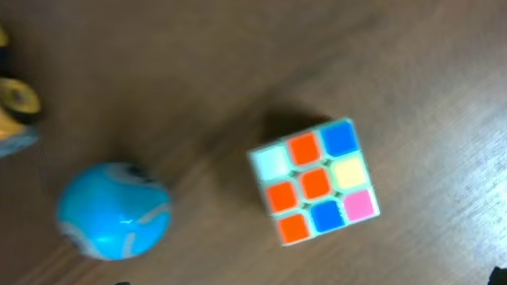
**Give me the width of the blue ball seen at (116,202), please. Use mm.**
~56mm

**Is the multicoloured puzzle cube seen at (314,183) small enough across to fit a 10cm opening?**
Yes

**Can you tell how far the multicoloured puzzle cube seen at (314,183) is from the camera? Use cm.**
~17.5cm

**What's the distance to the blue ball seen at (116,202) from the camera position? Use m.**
~0.179m

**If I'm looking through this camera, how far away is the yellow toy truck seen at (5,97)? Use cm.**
~19.5cm

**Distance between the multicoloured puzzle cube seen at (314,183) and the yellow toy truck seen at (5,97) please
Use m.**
~0.191m

